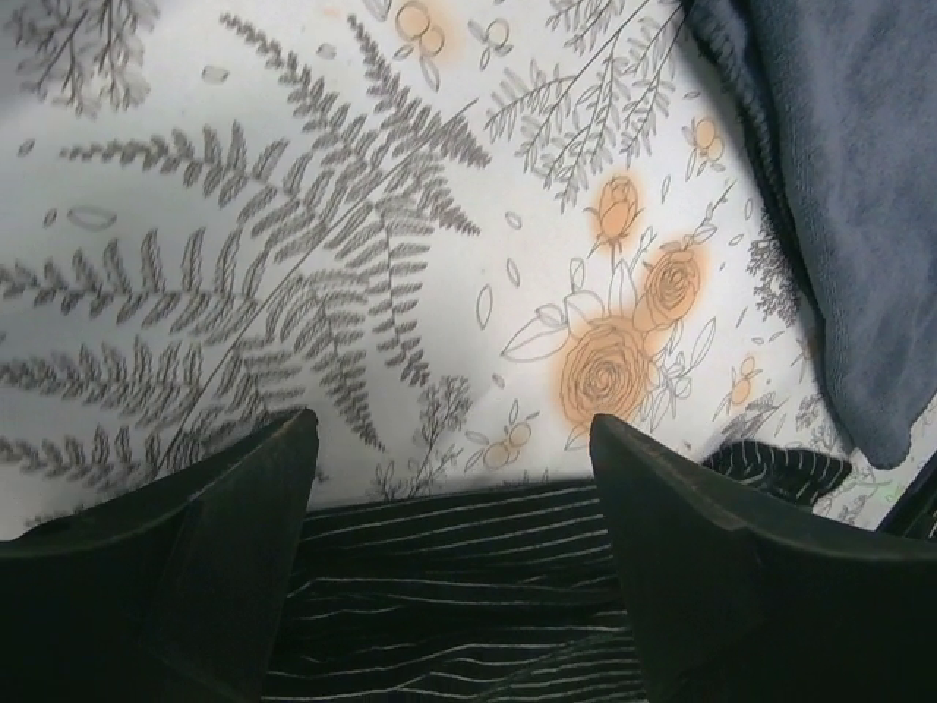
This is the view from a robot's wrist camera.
Prompt: The direction from the fern-print table cover at (460, 227) to the striped fabric at (470, 596) in the image: down or up?
A: down B: up
Response: A: down

Prompt: Is it true that advancing the gripper 0.02 m would make its fingertips overshoot the fern-print table cover at (460, 227)?
A: Yes B: No
Response: B: No

